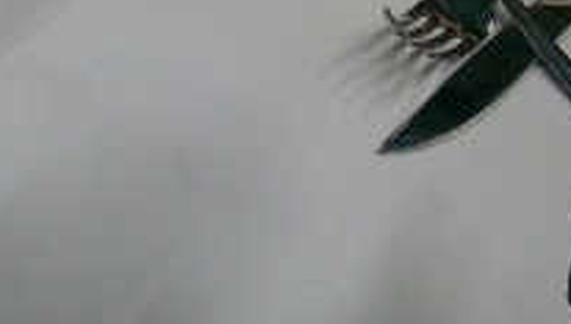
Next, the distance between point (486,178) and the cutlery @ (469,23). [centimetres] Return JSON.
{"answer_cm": 5.9}
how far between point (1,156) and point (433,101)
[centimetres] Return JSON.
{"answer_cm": 12.1}
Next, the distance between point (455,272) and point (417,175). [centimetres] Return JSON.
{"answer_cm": 2.8}
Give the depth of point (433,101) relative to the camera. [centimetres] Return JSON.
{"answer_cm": 18.1}
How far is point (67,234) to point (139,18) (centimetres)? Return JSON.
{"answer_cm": 7.6}
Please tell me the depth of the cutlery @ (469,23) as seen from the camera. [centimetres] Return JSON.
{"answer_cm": 20.1}
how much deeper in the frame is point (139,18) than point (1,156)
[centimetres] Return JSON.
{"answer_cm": 3.6}
